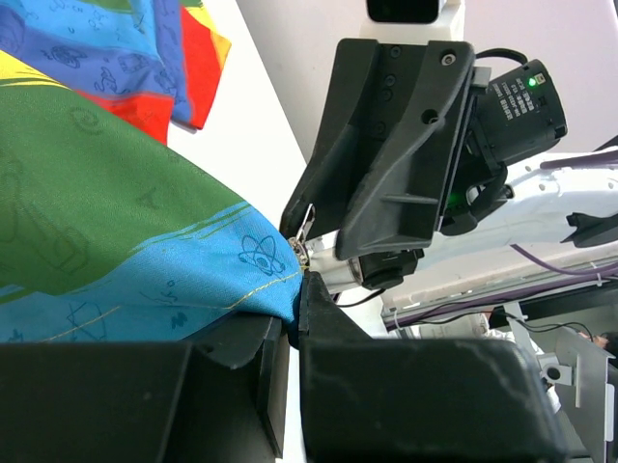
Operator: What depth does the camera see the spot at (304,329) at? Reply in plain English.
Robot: 8.8 centimeters from the camera.
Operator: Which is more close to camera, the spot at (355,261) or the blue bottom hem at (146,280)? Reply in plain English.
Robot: It's the blue bottom hem at (146,280).
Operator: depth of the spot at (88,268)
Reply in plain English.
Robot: Roughly 9.2 centimeters from the viewpoint.
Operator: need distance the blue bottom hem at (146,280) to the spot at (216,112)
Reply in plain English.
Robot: Around 42.5 centimeters, point to point.
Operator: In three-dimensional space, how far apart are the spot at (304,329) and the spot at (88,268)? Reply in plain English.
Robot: approx 5.5 centimeters
